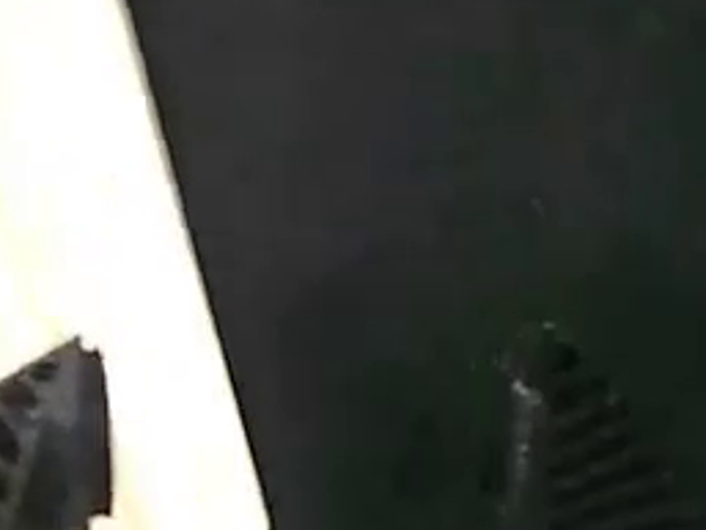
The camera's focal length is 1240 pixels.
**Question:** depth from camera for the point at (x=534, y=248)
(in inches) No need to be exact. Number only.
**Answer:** 6

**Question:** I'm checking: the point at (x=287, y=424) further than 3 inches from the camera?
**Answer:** Yes.

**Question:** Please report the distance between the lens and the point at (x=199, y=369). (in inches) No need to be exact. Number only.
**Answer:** 6

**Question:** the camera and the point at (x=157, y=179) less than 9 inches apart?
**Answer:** Yes.

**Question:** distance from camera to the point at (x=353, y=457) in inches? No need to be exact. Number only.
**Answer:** 7

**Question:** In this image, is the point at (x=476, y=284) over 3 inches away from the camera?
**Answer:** Yes.

